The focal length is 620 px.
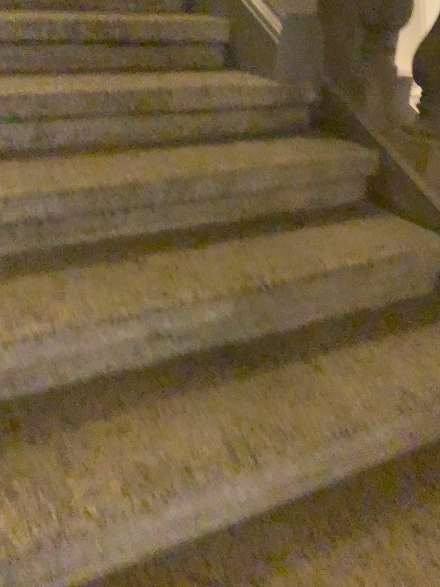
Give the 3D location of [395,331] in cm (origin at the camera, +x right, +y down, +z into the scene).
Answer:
(42, 9, 146)

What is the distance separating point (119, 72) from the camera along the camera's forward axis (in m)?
1.79

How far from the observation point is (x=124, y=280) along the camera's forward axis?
1.29 metres

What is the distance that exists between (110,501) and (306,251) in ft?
2.44

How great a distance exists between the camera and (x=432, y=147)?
5.62 feet

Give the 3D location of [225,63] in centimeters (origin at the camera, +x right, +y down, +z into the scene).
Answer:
(2, -81, 215)

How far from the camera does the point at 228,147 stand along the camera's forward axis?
1637 mm

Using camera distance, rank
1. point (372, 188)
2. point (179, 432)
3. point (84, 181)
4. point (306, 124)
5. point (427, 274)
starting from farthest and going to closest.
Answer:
point (306, 124)
point (372, 188)
point (427, 274)
point (84, 181)
point (179, 432)

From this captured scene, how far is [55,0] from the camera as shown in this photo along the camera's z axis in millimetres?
1995

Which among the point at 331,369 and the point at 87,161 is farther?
the point at 87,161

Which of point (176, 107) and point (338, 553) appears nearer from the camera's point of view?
point (338, 553)

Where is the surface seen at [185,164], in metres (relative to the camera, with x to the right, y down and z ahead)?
(-0.09, -0.32, 1.54)

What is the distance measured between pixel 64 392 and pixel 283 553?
48cm

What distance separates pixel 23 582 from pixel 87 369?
44 centimetres

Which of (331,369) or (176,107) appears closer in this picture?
(331,369)

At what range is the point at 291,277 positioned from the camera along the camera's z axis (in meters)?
1.40

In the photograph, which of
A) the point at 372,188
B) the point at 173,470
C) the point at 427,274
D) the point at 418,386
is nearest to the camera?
the point at 173,470

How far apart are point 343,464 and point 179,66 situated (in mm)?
1293

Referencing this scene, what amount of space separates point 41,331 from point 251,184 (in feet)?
2.43

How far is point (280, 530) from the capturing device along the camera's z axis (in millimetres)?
1087

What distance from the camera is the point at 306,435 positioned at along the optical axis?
1.15 m

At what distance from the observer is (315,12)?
1909mm

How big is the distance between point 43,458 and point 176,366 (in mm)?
333
